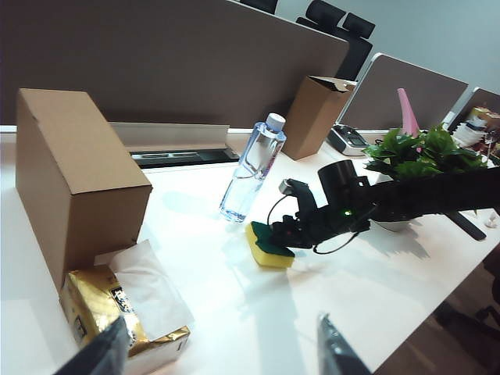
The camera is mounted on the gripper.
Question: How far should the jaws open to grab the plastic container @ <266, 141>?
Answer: around 5.8 cm

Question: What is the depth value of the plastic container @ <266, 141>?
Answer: around 62.6 cm

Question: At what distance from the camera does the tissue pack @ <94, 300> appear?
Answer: around 40.7 cm

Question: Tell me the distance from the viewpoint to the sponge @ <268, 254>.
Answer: around 62.6 cm

